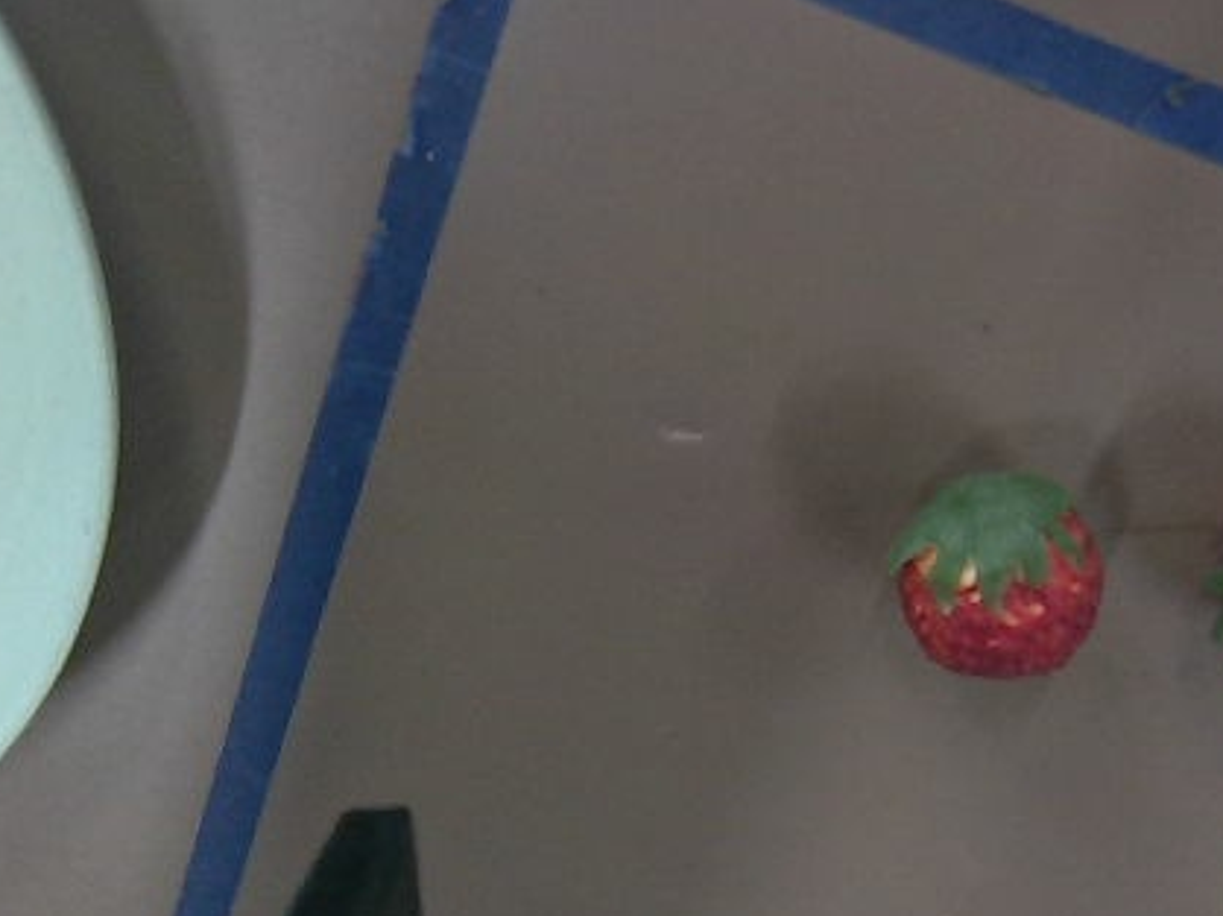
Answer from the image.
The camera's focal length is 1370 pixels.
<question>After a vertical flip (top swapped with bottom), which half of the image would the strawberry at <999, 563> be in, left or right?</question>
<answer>Right.</answer>
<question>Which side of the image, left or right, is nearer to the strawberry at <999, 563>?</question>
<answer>Right.</answer>
